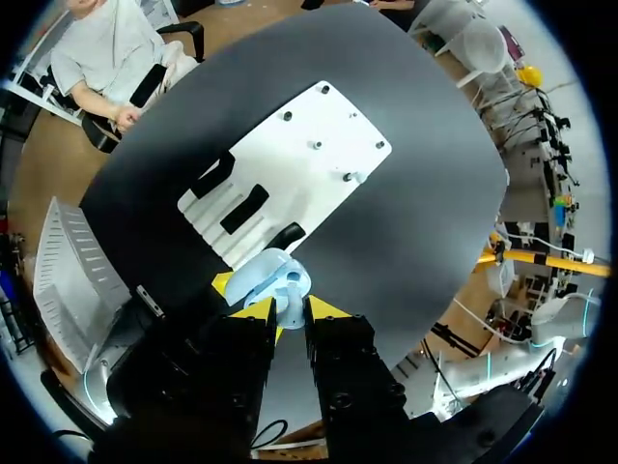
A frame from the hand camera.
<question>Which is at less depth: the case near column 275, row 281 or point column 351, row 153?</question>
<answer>The case near column 275, row 281.</answer>
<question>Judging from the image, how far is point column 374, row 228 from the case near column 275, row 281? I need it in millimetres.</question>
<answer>215 mm.</answer>
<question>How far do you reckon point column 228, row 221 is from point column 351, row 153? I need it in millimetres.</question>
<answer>195 mm.</answer>
